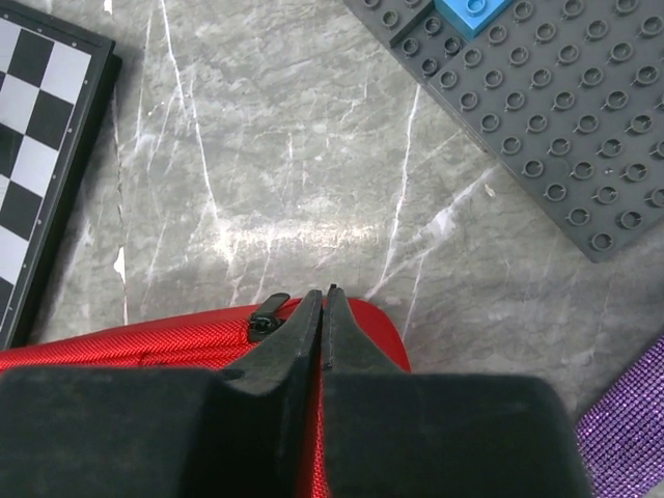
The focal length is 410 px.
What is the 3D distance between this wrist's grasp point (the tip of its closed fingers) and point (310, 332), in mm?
49

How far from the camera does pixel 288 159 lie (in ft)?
0.862

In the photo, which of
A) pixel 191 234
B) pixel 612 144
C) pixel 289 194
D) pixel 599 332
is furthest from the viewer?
pixel 191 234

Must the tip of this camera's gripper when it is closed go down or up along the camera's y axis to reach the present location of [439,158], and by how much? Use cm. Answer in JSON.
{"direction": "up", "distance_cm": 7.0}

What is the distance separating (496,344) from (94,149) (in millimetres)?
312

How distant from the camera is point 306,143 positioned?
0.259 meters

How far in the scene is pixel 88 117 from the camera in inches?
11.17

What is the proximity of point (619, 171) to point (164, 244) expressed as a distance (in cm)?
27.9

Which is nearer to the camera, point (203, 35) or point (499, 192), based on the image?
point (499, 192)

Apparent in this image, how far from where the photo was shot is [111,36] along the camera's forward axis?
0.301m

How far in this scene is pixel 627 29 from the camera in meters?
0.191

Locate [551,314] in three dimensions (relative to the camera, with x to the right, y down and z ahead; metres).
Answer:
(0.116, 0.037, 0.221)

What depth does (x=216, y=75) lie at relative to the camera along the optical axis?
27.7 cm

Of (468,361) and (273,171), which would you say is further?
(273,171)

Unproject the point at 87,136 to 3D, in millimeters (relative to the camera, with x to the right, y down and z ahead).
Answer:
(-181, -79, 291)

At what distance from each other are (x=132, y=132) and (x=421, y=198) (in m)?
0.215

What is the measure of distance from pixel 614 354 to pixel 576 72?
146 mm

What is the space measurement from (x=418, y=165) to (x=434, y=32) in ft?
0.238

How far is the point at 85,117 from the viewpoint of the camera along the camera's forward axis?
28.3cm

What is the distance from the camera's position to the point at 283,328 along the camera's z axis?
10.3cm

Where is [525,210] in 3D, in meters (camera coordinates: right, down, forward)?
(0.103, -0.020, 0.224)

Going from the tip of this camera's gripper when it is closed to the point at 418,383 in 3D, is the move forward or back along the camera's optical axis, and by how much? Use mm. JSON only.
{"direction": "back", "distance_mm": 116}

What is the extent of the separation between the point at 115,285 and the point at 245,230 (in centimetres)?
11.6

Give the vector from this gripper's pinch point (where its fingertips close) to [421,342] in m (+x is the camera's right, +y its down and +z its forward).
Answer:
(0.054, 0.038, 0.092)

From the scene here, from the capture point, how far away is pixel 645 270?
0.685 ft

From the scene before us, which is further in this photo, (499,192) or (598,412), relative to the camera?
(499,192)

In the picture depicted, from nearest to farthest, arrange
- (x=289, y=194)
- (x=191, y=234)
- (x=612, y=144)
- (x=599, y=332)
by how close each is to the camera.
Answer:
1. (x=612, y=144)
2. (x=599, y=332)
3. (x=289, y=194)
4. (x=191, y=234)
